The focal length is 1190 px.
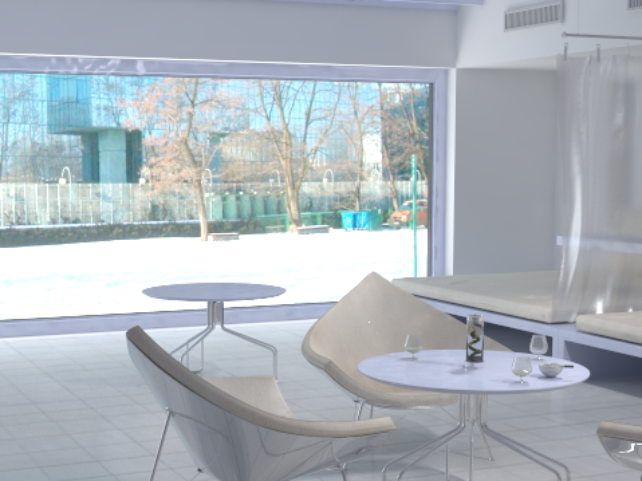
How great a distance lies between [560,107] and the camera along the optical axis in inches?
269

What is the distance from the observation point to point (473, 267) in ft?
32.6

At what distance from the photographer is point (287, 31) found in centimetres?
909

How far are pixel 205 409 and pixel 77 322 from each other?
524 cm

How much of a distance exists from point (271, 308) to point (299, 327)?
43cm

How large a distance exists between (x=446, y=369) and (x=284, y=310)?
516 cm

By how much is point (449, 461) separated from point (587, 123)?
2585 mm

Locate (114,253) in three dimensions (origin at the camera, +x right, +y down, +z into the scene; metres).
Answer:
(-1.82, 0.12, 10.44)

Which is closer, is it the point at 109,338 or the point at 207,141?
the point at 109,338

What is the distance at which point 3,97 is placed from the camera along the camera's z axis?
32.6 ft

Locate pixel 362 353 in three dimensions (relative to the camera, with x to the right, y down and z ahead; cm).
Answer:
(19, 51, 536)

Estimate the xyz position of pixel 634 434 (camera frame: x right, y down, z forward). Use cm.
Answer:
(96, 59, 364)

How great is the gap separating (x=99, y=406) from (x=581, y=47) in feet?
14.0

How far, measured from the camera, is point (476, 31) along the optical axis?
31.0ft

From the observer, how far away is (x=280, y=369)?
723cm

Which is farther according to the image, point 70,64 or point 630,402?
point 70,64

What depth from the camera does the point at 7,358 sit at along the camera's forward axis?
7561mm

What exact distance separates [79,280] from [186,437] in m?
6.68

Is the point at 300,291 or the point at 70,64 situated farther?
the point at 300,291

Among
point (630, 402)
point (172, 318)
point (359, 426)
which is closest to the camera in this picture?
point (359, 426)

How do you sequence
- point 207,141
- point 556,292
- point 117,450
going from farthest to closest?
1. point 207,141
2. point 556,292
3. point 117,450

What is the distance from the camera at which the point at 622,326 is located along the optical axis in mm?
6402

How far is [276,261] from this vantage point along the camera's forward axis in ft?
36.4
